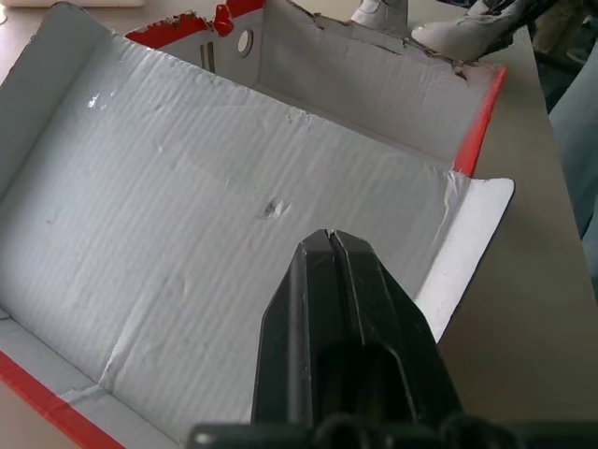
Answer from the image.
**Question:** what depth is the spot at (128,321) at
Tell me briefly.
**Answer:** Looks like 14.2 centimeters.

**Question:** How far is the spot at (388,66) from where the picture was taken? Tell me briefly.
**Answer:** Its depth is about 28.4 centimeters.

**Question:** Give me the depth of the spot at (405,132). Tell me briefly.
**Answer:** Close to 28.9 centimeters.

